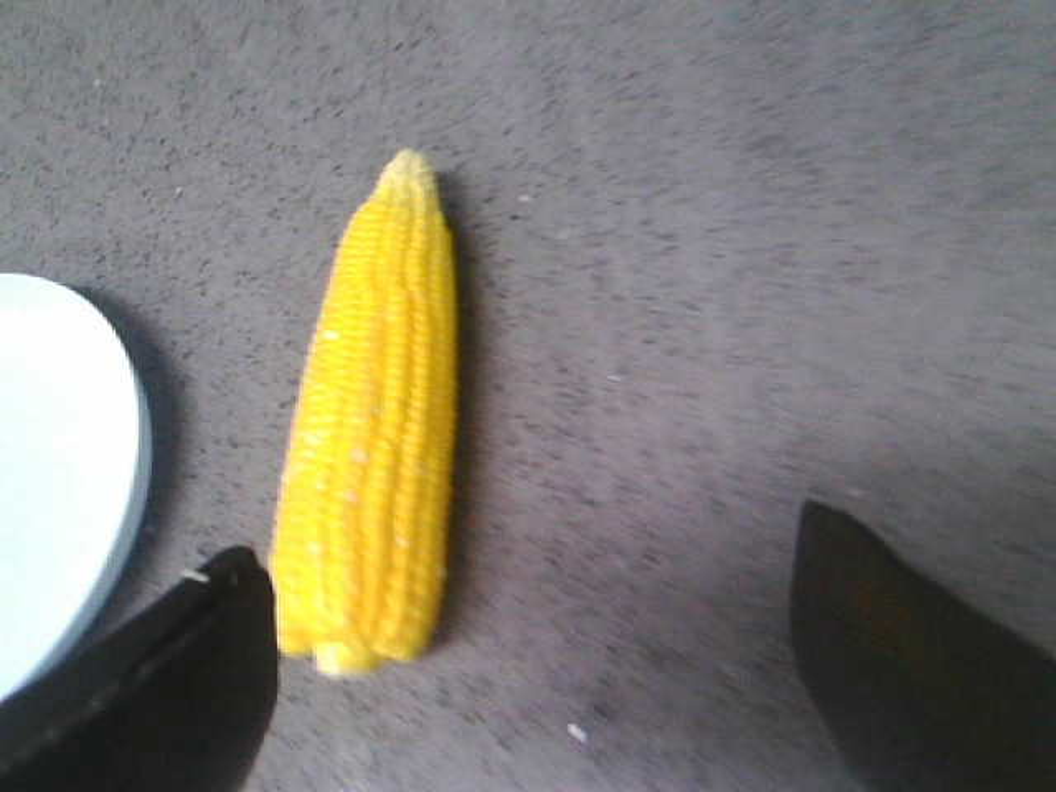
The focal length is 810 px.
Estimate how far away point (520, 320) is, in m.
0.301
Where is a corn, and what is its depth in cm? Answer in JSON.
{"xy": [365, 494], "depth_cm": 23.6}
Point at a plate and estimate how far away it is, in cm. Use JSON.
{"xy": [75, 428], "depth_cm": 32.1}
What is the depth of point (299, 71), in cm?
38.0
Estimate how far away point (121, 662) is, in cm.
8.3
